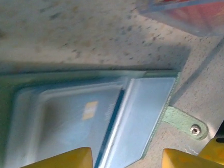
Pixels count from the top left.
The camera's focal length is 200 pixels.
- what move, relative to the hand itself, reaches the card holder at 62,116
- It's 3.1 centimeters to the left, 1.5 centimeters up and 1.1 centimeters forward.
